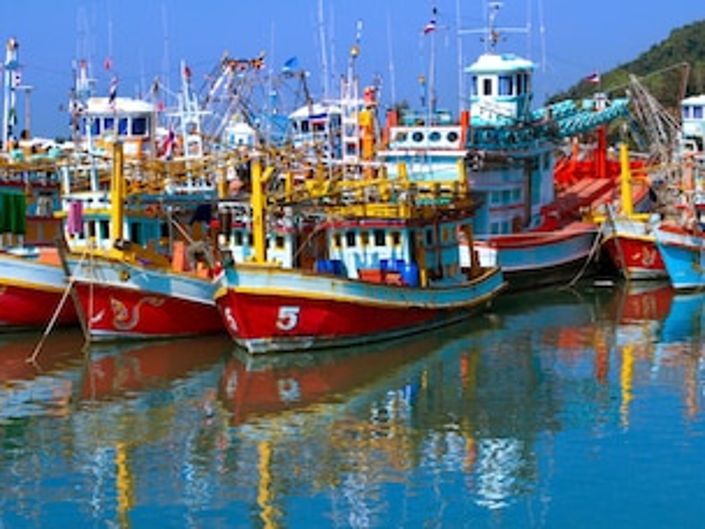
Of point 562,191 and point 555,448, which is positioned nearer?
point 555,448

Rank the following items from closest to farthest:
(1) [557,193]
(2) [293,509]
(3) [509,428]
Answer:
1. (2) [293,509]
2. (3) [509,428]
3. (1) [557,193]

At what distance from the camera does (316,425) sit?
25900 mm

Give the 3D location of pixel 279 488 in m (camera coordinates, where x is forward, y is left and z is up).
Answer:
(21.97, 1.07, -3.30)

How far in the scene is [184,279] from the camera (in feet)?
111

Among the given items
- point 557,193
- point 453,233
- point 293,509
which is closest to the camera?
point 293,509

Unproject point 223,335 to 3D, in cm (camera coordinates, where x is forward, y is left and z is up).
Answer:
(3509, 302, -166)

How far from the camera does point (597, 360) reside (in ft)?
105

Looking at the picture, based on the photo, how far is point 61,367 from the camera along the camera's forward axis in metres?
31.9

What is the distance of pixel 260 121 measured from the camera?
4843 cm

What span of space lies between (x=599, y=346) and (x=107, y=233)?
12.7m

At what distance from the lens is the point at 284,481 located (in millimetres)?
22358

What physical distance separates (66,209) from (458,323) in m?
10.3

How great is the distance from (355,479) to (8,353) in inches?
544

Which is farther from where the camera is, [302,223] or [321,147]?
[321,147]

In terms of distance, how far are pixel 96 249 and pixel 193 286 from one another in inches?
92.7

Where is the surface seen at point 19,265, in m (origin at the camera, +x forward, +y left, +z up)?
(35.17, 7.77, -0.01)

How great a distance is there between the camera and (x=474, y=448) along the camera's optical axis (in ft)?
79.2

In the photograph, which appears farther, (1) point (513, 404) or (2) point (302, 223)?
(2) point (302, 223)

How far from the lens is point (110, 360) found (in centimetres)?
3239

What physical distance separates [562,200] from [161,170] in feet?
59.9

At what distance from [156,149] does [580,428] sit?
24726mm

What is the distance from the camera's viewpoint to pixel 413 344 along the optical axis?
33.6 m
